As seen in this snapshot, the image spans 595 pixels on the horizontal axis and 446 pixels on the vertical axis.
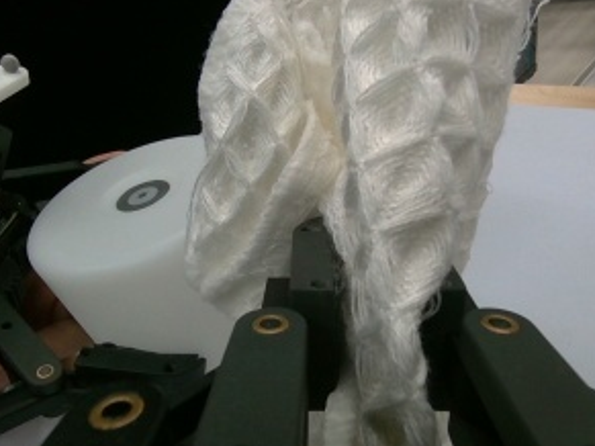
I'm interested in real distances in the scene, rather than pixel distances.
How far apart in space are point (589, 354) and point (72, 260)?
21.4cm

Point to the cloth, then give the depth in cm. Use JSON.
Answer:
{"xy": [371, 170], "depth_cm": 7.6}

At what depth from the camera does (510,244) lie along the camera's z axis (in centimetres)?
25.9

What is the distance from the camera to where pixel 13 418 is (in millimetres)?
143

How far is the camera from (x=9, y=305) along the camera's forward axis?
0.521 ft

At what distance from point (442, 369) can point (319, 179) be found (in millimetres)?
44

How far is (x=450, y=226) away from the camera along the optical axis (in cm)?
7.6

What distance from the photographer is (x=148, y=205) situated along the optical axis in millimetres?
170

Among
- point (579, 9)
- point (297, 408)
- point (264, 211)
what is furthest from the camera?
point (579, 9)

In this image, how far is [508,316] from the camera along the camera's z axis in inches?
2.84

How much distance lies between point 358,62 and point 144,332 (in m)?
0.12

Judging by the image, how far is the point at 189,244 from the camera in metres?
0.11

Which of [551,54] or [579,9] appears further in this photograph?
[579,9]

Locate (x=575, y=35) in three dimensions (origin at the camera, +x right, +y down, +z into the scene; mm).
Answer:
(1424, -959, 2198)

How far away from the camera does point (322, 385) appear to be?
0.08m

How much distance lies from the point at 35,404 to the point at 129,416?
0.11 metres

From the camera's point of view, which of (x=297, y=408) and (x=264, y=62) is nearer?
(x=297, y=408)

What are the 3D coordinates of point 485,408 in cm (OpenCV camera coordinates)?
(2.6, 2.6, 6.0)
